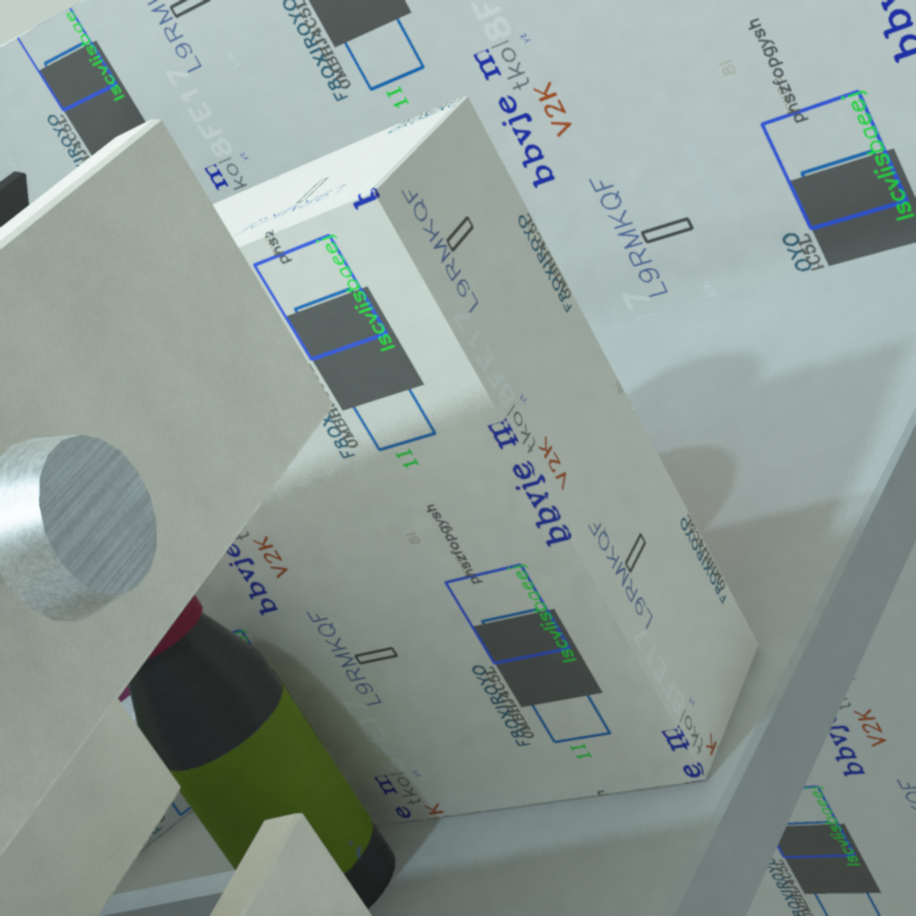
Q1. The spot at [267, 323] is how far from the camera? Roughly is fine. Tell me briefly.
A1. Depth: 0.35 meters.

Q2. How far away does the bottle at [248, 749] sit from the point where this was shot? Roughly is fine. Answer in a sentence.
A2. I'd estimate 0.50 meters.

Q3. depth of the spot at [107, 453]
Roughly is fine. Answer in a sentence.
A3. It's 0.25 meters away.

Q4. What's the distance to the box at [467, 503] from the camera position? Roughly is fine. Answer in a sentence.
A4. It's about 0.47 meters away.

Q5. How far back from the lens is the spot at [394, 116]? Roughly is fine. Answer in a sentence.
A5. It's about 0.92 meters away.

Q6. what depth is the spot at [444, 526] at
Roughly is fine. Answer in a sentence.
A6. It's 0.48 meters away.

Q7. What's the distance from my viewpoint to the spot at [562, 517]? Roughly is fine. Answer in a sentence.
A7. The camera is 0.47 meters from the spot at [562, 517].

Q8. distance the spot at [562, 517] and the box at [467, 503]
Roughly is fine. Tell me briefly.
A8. About 0.03 meters, straight-line.

